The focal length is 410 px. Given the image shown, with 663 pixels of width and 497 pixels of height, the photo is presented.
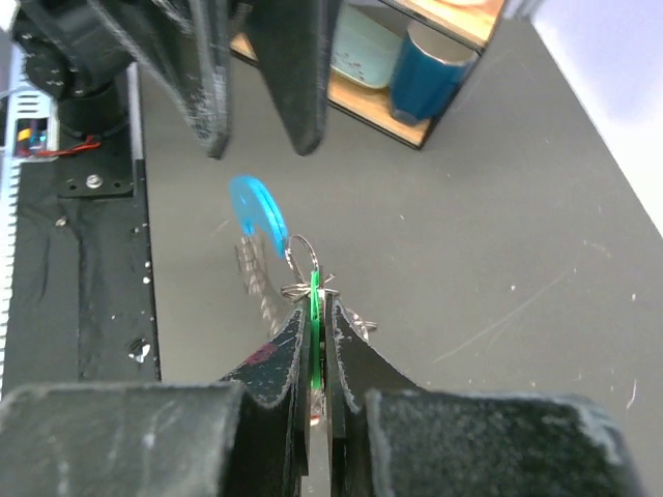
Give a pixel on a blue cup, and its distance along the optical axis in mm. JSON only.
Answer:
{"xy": [433, 70], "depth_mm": 454}

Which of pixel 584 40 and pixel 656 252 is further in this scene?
pixel 584 40

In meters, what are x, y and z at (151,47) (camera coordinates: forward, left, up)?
(0.145, 0.065, 0.074)

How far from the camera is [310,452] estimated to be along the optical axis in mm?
77

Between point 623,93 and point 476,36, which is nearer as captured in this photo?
point 476,36

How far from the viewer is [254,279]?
417mm

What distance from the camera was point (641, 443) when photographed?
0.445m

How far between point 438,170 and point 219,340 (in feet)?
1.175

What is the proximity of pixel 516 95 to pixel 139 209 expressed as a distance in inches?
23.80

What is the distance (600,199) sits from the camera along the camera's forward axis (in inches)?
23.97

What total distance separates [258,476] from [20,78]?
1.885ft

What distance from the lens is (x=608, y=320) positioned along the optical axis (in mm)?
511

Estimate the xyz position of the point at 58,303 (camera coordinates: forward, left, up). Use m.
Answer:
(0.356, 0.242, -0.046)

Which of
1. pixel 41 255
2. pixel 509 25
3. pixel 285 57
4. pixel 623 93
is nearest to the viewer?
pixel 285 57

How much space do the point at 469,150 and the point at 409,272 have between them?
0.232 m

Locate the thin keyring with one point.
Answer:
(301,252)

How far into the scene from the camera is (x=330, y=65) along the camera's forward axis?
150 mm

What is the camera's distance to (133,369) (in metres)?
0.351

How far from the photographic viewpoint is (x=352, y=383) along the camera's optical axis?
0.076 meters
